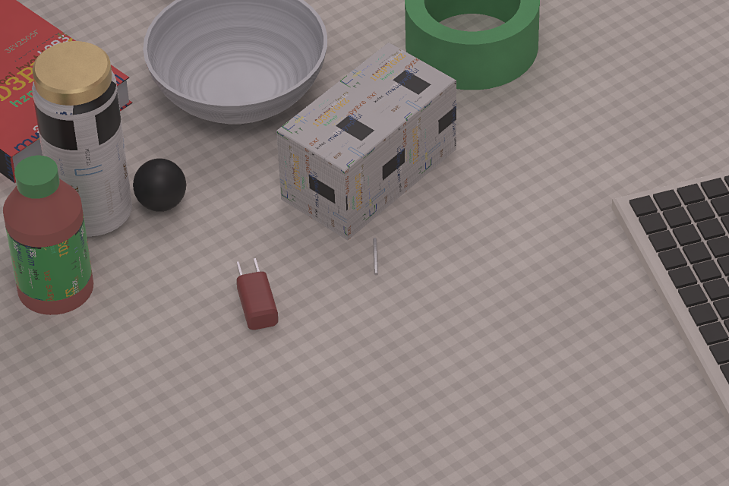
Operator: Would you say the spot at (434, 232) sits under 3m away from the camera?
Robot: yes
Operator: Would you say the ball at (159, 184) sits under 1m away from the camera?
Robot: no
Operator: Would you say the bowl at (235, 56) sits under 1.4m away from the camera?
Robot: no
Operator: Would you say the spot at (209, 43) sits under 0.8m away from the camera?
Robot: no
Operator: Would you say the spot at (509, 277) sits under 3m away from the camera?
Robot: yes
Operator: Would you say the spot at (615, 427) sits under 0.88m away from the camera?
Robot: no
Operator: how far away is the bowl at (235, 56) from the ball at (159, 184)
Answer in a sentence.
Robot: I get 0.18m.
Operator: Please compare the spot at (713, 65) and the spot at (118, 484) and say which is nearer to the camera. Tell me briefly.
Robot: Closer: the spot at (118, 484)
